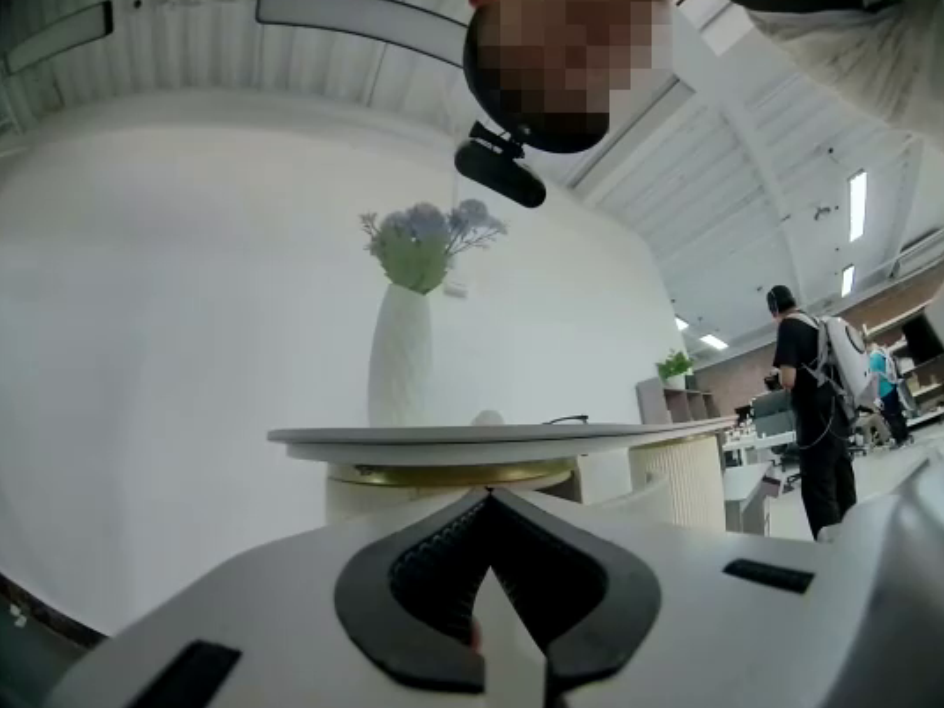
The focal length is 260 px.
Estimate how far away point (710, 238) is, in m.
2.267
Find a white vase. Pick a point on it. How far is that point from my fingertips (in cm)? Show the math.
Where the fingertips would meet: at (509, 477), depth ≈ 11.0 cm
White vase: at (402, 340), depth ≈ 28.3 cm
Ahead = object depth - fingertip depth = 28.3 - 11.0 = 17.3 cm
Right of the fingertips ≈ -10.6 cm
Down from the fingertips ≈ -6.9 cm
Distance = √(ahead² + right² + down²) = √(17.3² + (-10.6)² + (-6.9)²) = 21.4 cm
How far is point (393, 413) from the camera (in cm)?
26.0
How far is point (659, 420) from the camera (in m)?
1.219
